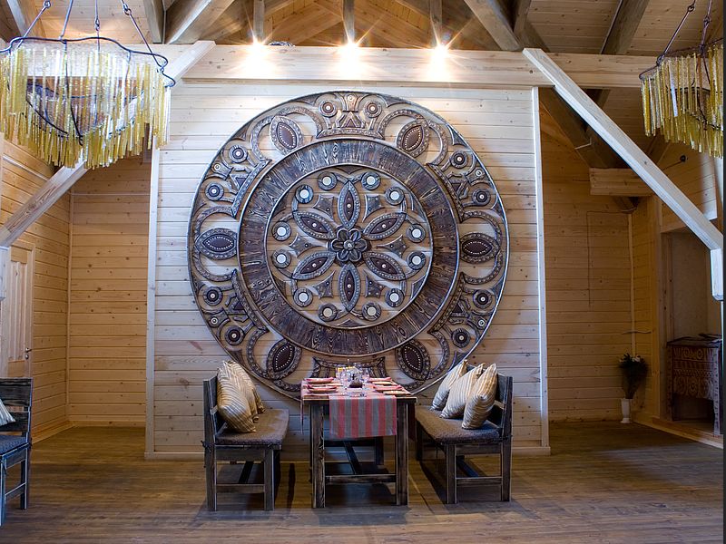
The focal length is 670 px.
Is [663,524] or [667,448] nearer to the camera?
[663,524]

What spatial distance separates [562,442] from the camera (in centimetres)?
635

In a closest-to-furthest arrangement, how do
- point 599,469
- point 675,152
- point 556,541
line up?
point 556,541, point 599,469, point 675,152

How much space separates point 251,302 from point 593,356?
434 centimetres

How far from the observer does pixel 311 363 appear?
18.2 ft

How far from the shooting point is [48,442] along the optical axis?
6410 millimetres

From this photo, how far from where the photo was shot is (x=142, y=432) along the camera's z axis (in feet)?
22.9

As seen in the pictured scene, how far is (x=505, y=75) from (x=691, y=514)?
3727 millimetres

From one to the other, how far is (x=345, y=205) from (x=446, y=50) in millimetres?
1634

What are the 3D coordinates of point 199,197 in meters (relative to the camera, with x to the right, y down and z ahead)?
(-1.36, -0.62, 5.60)

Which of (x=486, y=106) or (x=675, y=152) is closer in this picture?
(x=486, y=106)

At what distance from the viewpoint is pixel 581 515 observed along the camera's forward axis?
399 centimetres

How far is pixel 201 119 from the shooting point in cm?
570

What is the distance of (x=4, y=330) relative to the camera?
601cm

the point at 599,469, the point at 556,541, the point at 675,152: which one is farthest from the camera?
the point at 675,152

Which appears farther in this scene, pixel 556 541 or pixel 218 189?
pixel 218 189

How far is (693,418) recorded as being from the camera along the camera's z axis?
732cm

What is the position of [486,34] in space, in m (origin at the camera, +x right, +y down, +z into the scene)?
(1.13, -2.16, 6.13)

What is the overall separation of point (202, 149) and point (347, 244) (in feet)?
4.80

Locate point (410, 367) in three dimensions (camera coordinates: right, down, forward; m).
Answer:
(0.40, 0.80, 5.60)

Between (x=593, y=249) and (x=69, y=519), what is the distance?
6.25 m

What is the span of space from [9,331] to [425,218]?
3.92 meters

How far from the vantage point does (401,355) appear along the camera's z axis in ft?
18.4
